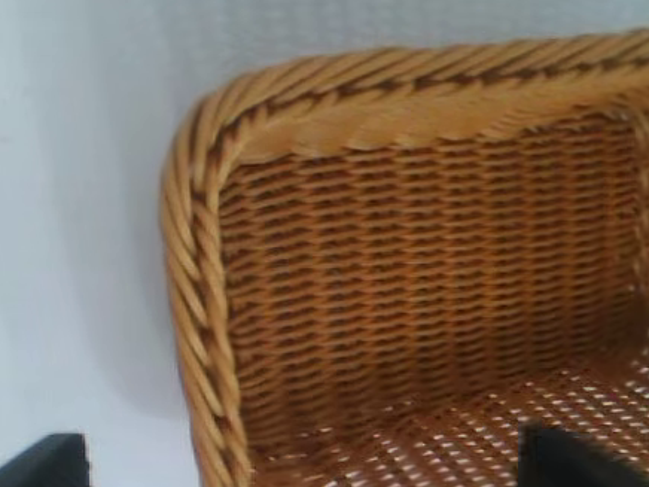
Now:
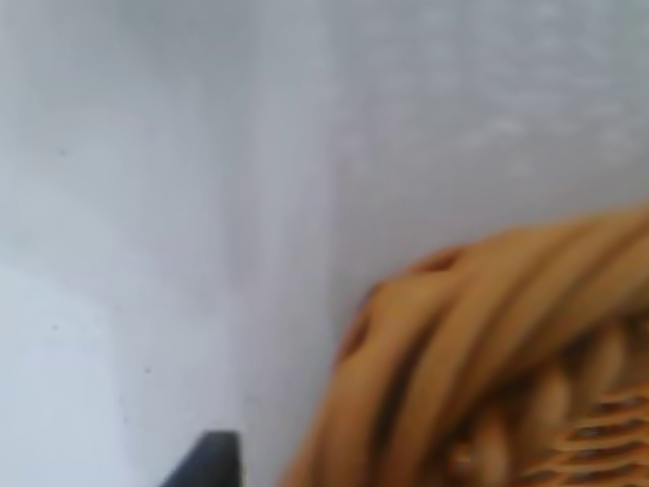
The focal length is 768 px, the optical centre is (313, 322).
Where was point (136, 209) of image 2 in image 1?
[58, 114]
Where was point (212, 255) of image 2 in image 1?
[104, 142]
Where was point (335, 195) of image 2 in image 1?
[173, 107]
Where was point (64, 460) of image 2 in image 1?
[24, 271]
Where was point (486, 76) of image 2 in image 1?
[251, 38]
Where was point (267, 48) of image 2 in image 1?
[127, 22]
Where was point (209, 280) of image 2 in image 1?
[103, 157]
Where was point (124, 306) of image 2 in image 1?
[55, 173]
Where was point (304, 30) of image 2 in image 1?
[147, 12]
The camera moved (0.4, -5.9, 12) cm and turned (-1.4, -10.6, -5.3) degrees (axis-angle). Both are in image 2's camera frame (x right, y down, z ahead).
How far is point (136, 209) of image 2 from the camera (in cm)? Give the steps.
Same point in image 1: (58, 114)
Lens distortion: small
With the camera's turn undone = (58, 114) rotated by (1.4, 10.6, 5.3) degrees = (227, 87)
Shift in y = 87 - 209 = -122 px
Pixels from centre = 87 - 322 = -235 px
Depth = (focal length * move down - pixels from centre * move ahead) / shift = (768 * (-5.9) - (-235) * 12) / (-122) = (-4531.2 - (-2820)) / (-122) = -1711.2 / (-122) = 14.0 cm
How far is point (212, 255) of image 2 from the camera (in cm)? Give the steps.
Same point in image 1: (104, 142)
Lens distortion: small
With the camera's turn undone = (104, 142) rotated by (1.4, 10.6, 5.3) degrees = (268, 116)
Shift in y = 116 - 255 = -139 px
Pixels from centre = 116 - 322 = -206 px
Depth = (focal length * move down - pixels from centre * move ahead) / shift = (768 * (-5.9) - (-206) * 12) / (-139) = (-4531.2 - (-2472)) / (-139) = -2059.2 / (-139) = 14.8 cm
